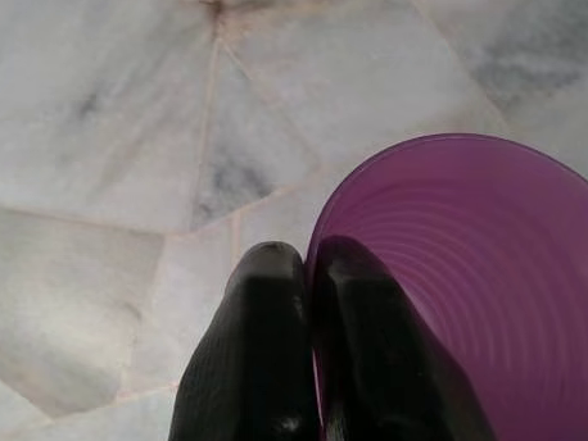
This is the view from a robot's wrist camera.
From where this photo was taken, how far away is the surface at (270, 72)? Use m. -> Looks like 0.730 meters.
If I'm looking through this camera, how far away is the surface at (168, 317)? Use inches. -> About 27.2 inches.
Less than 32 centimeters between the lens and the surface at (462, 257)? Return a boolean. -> True
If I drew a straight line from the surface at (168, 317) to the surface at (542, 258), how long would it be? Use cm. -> That's roughly 62.6 centimeters.
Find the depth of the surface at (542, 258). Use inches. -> Depth: 4.7 inches.
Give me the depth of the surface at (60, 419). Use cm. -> 67.8 centimeters, roughly.
